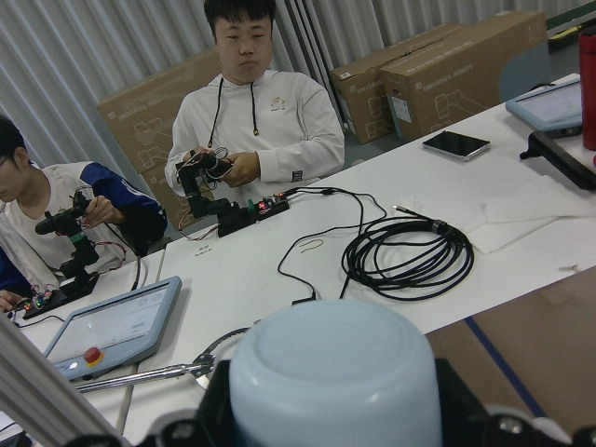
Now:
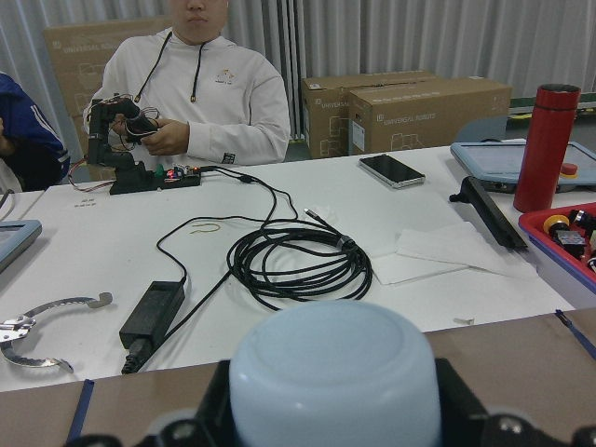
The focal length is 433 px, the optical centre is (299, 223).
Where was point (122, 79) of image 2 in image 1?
[191, 133]
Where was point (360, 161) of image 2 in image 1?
[424, 144]
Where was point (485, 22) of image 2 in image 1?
out of view
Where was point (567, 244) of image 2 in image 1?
out of view
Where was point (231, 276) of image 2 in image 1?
[351, 280]
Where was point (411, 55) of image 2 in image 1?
[429, 12]
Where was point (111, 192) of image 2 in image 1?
[219, 235]
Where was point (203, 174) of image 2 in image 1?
[289, 197]
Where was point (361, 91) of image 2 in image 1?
[392, 65]
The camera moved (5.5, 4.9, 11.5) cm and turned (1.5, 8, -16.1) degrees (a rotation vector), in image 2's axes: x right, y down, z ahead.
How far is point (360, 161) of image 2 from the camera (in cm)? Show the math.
In image 1: (424, 144)
Lens distortion: small
Corrected for the turn = (424, 144) rotated by (-1.5, -8, 16.1) degrees = (376, 186)
Parallax in y = 186 - 161 = 25 px
Pixels from centre = 186 - 223 = -37 px
Depth = (focal length · move down - pixels from centre · move ahead) / parallax = (433 · 4.9 - (-37) · 11.5) / 25 = (2121.7 - (-425.5)) / 25 = 2547.2 / 25 = 101.9 cm
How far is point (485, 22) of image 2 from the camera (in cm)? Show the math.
In image 1: out of view, so can't triangulate
Depth ≈ 309.4 cm
